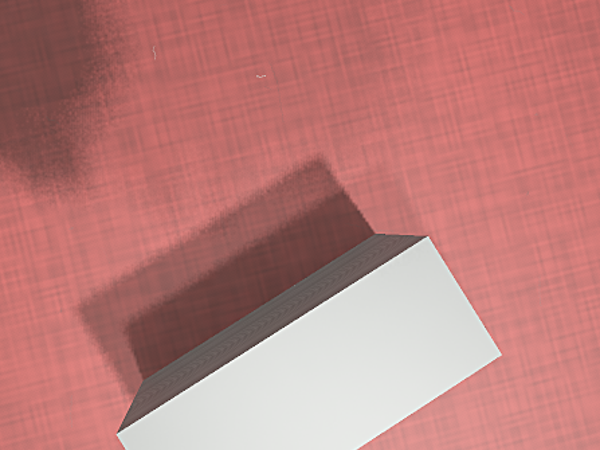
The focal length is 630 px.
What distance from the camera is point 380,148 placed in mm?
269

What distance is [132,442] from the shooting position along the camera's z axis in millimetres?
190

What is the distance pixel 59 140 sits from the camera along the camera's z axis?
0.252 metres

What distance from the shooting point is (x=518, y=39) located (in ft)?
0.909

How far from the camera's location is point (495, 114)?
27.6cm

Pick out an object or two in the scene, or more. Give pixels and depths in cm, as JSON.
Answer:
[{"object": "block", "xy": [305, 380], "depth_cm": 19.7}]

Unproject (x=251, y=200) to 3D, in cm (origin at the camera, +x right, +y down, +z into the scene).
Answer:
(-2.0, -1.0, 26.2)

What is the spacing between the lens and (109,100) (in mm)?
255

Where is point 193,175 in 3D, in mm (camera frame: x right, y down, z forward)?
(-45, -21, 259)

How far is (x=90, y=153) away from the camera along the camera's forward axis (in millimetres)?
254

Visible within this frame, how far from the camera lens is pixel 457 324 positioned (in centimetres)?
20.3
